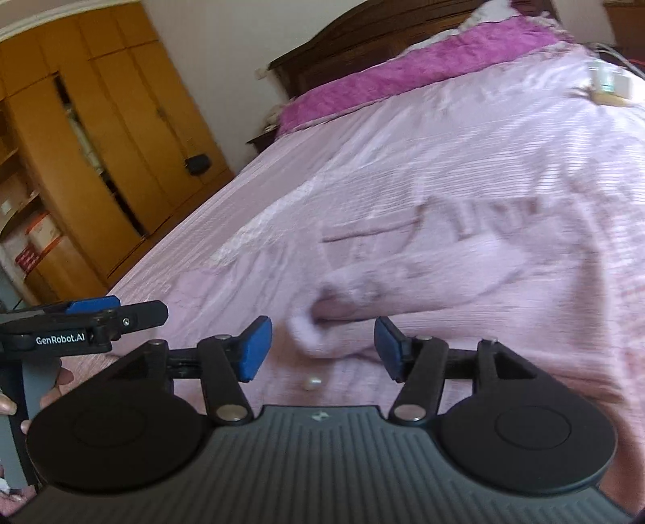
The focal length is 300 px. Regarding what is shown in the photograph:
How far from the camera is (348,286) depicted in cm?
21.4

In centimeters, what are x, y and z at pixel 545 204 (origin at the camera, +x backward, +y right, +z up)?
(-22.9, 21.6, 4.7)

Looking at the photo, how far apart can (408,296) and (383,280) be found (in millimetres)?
21

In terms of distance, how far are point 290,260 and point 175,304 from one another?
174mm

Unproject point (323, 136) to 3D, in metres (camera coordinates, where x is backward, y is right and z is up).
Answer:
(-1.141, 0.007, 0.464)

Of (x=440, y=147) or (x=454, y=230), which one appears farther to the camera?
(x=440, y=147)

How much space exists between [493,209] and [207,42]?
280.9 centimetres

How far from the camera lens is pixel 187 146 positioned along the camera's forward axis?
7.985 feet

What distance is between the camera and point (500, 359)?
7.6cm

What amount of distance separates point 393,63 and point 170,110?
6.597 feet

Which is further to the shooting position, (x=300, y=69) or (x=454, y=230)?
(x=300, y=69)

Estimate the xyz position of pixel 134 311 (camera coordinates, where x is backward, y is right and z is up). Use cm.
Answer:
(-18.5, -13.4, -4.2)

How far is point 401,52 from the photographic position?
1.60 m

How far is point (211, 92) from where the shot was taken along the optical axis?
7.843 feet

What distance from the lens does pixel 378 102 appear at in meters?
1.32

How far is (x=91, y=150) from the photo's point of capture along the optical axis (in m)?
1.66

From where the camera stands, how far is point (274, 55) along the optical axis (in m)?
2.00

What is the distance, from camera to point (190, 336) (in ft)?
1.11

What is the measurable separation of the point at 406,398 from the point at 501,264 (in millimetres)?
186

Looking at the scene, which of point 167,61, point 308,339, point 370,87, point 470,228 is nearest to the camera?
point 308,339

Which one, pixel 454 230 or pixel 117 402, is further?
pixel 454 230

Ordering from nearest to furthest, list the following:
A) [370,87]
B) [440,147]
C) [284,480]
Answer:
1. [284,480]
2. [440,147]
3. [370,87]

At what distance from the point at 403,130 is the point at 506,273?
58.1 cm
